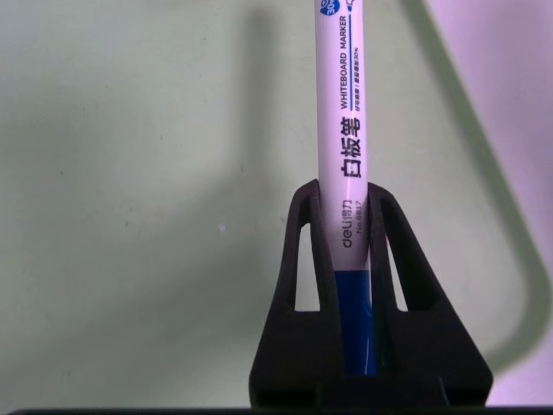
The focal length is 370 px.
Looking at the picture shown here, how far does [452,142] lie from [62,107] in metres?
0.19

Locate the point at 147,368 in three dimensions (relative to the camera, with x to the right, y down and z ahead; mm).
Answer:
(-58, 73, 174)

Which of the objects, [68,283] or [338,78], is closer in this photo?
[338,78]

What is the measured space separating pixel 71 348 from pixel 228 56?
150mm

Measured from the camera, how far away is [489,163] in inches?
7.25

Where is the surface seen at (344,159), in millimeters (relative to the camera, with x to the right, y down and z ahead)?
(22, -15, 117)

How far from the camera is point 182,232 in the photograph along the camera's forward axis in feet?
0.58

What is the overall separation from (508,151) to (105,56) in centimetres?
20.6

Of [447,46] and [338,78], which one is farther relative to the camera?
[447,46]

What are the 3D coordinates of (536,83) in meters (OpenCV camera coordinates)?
(0.142, -0.068, 0.188)

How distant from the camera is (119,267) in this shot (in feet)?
0.57

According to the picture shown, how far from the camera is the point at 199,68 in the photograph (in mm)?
178

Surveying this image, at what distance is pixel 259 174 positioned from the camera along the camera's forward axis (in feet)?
0.58

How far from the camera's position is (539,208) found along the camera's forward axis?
0.618ft

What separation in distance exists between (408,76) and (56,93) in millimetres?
166

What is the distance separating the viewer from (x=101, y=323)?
0.17 meters

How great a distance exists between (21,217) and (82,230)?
0.084 ft

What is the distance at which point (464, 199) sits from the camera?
0.602 ft

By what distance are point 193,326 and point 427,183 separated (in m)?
0.13

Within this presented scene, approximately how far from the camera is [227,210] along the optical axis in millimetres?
177

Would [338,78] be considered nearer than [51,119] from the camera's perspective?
Yes
